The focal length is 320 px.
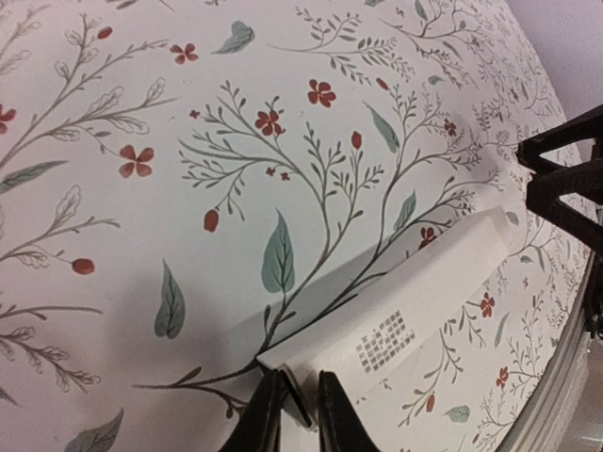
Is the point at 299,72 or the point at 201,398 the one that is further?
the point at 299,72

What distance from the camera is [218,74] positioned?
0.127m

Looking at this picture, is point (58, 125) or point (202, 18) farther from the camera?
point (202, 18)

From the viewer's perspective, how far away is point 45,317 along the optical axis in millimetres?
81

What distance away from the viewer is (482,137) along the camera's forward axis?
22.0 cm

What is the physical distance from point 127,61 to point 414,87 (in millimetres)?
168

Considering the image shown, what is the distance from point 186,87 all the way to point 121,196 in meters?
0.053

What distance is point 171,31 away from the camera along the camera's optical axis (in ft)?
0.395

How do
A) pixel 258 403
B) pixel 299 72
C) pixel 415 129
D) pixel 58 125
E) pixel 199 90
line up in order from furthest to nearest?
1. pixel 415 129
2. pixel 299 72
3. pixel 199 90
4. pixel 58 125
5. pixel 258 403

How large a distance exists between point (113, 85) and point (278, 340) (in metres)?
0.120

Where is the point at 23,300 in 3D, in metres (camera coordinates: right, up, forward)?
(-0.093, -0.027, 0.079)

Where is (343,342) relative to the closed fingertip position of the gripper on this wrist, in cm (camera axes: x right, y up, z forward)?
(1.4, 1.2, 0.7)

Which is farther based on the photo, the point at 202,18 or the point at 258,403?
the point at 202,18

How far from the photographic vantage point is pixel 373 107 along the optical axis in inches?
6.53

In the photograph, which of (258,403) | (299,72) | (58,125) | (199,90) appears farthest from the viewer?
(299,72)

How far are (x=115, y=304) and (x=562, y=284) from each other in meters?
0.392

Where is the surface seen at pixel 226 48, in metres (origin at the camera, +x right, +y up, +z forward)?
(-0.033, 0.080, 0.131)

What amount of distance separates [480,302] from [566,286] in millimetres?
206

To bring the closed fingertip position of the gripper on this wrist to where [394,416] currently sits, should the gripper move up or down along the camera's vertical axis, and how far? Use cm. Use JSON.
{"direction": "down", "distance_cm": 4.6}

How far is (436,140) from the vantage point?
187mm

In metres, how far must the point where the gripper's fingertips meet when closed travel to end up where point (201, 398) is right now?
0.038

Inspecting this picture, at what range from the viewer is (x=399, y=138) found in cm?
17.0

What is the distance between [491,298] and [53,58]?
0.277 m

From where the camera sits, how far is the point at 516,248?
21.6 centimetres

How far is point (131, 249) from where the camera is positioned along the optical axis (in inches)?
3.95

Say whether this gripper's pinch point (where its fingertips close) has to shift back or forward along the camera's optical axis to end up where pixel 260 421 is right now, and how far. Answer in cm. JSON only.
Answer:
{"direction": "back", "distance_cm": 2.9}

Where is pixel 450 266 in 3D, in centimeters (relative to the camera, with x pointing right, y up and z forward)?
(6.7, -2.0, 13.1)
